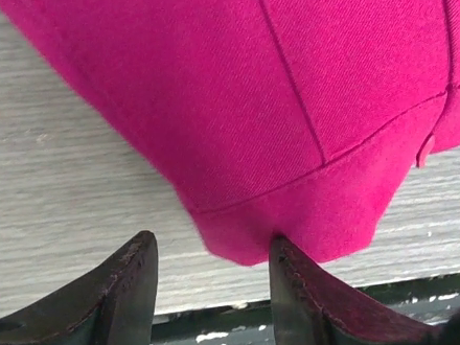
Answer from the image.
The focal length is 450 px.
Tell me the sideways distance I'd have to cover to line up with the magenta garment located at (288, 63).
1. 22 mm to the right
2. 22 mm to the left
1.

What's the camera depth reading for the magenta garment?
1. 59 mm
2. 129 mm
2.

